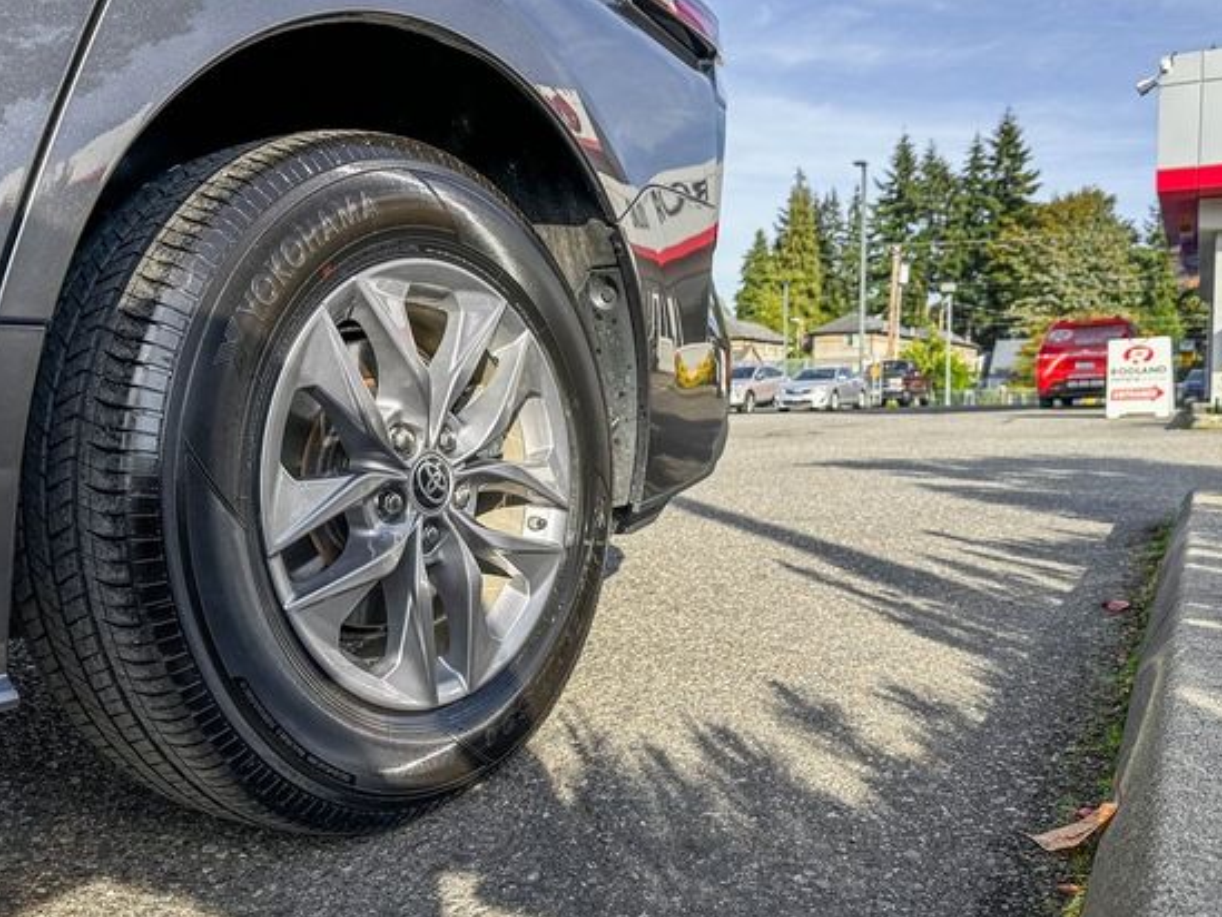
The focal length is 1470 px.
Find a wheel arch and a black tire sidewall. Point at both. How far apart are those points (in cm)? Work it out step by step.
Wheel arch: pixel (441, 119), depth: about 179.2 cm
Black tire sidewall: pixel (230, 475), depth: about 135.0 cm
Offset in the image plane: about 45.2 cm
Depth offset = 179.2 - 135.0 = 44.2 cm
Total distance = sqrt(offset in the image plane^2 + depth offset^2) = sqrt(45.2^2 + 44.2^2) = 63.2 cm
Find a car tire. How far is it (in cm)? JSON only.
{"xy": [219, 479], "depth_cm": 133.9}
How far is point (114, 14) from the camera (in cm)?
126.3
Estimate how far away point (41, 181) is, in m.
1.23
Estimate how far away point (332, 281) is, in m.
1.47
